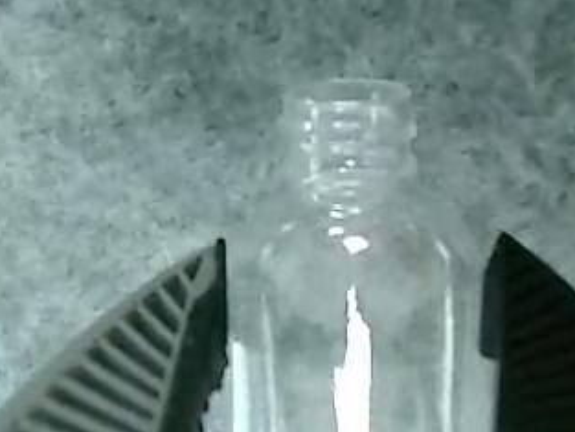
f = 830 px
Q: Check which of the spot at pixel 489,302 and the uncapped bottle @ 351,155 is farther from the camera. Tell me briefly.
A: the uncapped bottle @ 351,155
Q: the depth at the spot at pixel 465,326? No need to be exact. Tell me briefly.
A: Looks like 6 in.
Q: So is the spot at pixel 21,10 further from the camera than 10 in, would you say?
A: nope
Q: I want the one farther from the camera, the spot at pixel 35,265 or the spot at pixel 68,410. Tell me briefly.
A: The spot at pixel 35,265 is deeper.
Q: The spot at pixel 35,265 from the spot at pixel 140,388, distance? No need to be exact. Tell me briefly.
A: Close to 3 in.
